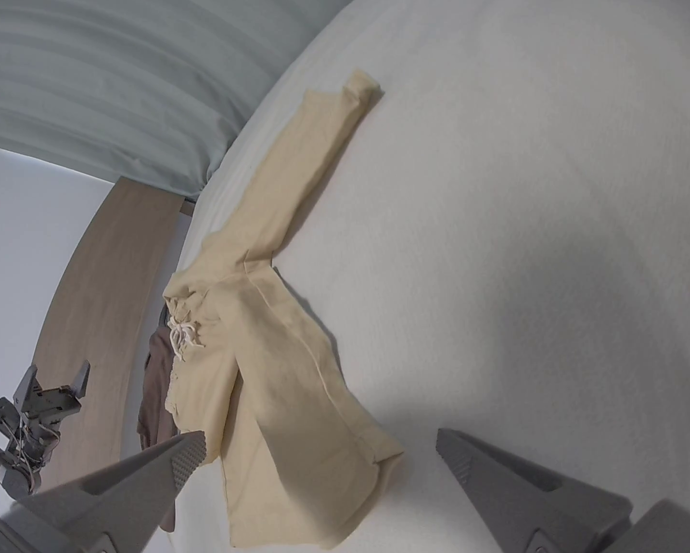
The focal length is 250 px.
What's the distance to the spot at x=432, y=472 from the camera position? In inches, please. Approximately 2.9 inches.
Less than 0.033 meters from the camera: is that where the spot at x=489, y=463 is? no
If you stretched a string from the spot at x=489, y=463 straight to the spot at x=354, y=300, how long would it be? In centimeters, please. Estimated: 9.8 centimeters.
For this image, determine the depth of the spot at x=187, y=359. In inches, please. The spot at x=187, y=359 sits about 11.8 inches away.
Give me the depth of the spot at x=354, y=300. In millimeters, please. Looks like 136 millimeters.
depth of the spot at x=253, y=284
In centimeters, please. 20.6 centimeters, roughly.
